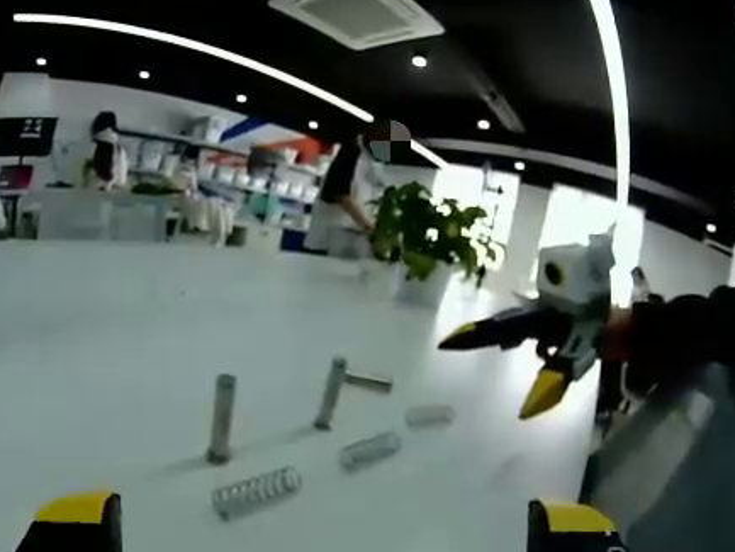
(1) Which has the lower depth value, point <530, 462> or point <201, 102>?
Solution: point <530, 462>
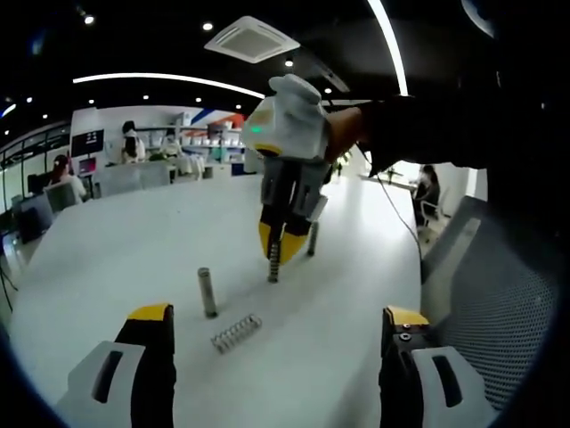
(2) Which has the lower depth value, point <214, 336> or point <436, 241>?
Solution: point <214, 336>
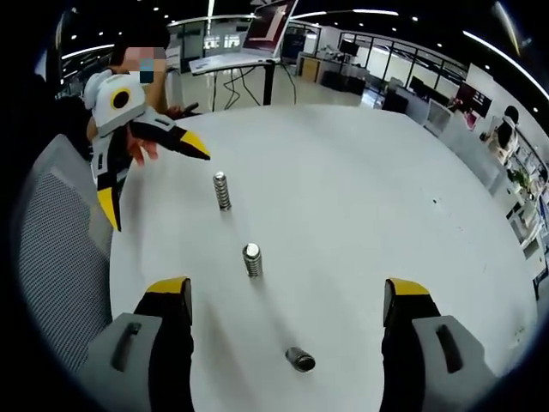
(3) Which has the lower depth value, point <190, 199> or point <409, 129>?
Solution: point <190, 199>
